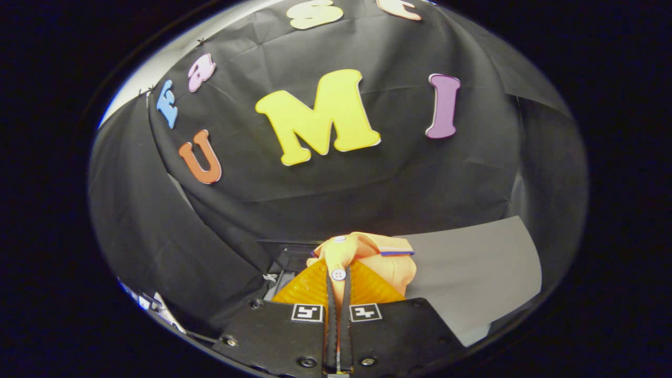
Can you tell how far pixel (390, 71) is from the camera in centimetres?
~38.0 cm
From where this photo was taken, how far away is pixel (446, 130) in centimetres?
~49.6 cm
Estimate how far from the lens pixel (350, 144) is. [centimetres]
~54.4 cm
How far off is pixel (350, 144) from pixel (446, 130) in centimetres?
~36.8 cm
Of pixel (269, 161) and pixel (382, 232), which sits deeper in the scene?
pixel (382, 232)
